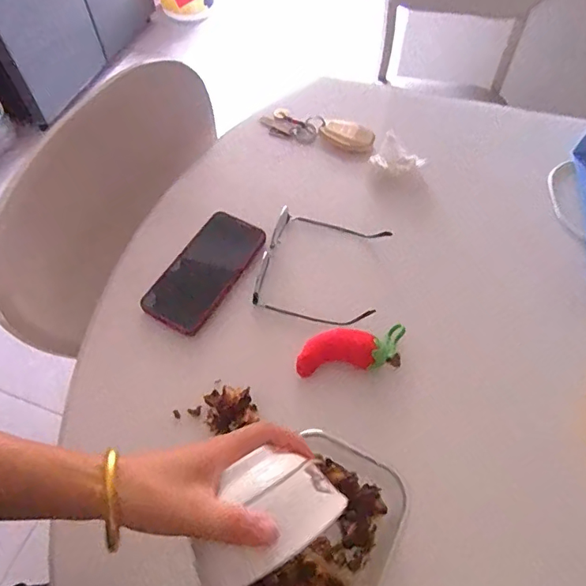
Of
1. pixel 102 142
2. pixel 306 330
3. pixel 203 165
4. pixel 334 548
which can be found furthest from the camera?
pixel 203 165

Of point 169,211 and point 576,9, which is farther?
point 576,9

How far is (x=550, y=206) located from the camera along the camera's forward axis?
673 mm

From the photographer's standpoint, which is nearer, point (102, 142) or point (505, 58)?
point (102, 142)

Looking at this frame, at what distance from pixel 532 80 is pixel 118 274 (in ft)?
3.888

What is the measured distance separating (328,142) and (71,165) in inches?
14.01

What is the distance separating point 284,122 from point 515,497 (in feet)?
1.915

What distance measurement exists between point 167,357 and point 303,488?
281mm

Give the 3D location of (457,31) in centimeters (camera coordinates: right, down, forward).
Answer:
(51.8, -82.3, 154.4)

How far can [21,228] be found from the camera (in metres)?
0.632

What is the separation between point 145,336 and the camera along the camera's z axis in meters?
0.561

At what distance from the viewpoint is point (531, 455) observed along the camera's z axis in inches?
20.72

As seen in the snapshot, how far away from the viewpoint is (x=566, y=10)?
1151 millimetres

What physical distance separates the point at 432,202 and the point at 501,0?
80.2 centimetres

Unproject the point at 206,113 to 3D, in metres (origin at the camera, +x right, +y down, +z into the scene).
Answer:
(-0.124, -0.259, 0.707)

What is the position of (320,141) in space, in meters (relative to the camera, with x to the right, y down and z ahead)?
(0.040, -0.225, 0.730)

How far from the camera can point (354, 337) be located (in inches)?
20.94

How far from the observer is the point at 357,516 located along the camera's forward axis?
1.501 feet

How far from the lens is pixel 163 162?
0.704 meters

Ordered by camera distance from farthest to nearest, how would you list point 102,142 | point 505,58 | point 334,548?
point 505,58
point 102,142
point 334,548

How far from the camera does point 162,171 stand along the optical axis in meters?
0.710

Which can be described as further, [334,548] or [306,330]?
[306,330]

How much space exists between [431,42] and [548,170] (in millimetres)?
1076
